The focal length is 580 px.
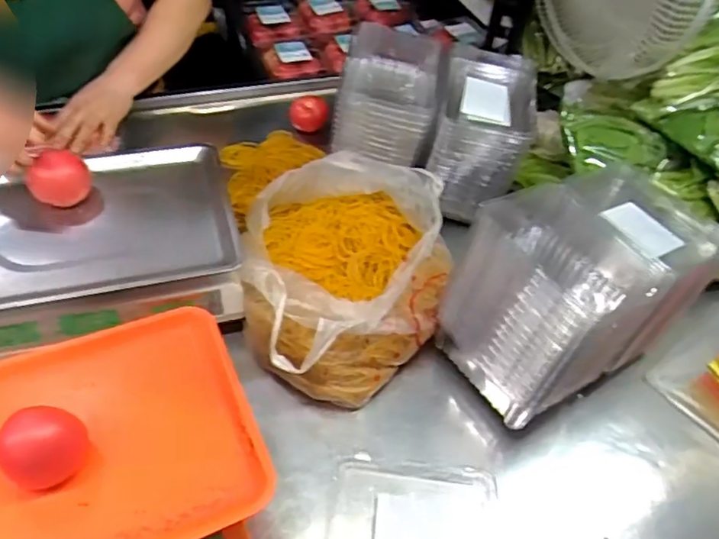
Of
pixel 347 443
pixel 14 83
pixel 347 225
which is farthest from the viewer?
pixel 14 83

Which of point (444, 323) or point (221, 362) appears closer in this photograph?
point (221, 362)

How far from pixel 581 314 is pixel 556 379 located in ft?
0.28

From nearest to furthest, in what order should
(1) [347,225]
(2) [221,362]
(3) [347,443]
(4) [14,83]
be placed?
(2) [221,362] → (3) [347,443] → (1) [347,225] → (4) [14,83]

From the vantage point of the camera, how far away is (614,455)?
656 mm

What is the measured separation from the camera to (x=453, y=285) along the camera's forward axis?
2.158 ft

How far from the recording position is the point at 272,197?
76.6 centimetres

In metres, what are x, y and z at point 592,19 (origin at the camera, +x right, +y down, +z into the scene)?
(0.372, -0.399, 0.928)

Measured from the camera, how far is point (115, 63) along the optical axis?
36.45 inches

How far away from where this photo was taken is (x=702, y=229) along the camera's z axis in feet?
2.17

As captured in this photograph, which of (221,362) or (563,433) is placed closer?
(221,362)

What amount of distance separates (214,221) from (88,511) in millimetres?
351

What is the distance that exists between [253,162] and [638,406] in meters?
0.65

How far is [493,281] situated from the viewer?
61.1 cm

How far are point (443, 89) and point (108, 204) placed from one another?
0.47 meters

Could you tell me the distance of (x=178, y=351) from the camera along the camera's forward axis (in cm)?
58.0

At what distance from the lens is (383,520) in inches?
23.45

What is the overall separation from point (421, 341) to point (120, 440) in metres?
0.34

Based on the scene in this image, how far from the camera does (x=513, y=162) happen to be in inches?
31.94

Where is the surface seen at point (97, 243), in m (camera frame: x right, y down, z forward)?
(-0.314, -0.032, 0.696)

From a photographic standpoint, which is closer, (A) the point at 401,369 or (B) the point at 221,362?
(B) the point at 221,362

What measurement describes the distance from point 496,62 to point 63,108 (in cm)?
66.1

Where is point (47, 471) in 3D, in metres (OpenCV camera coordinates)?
(-0.249, 0.161, 0.464)
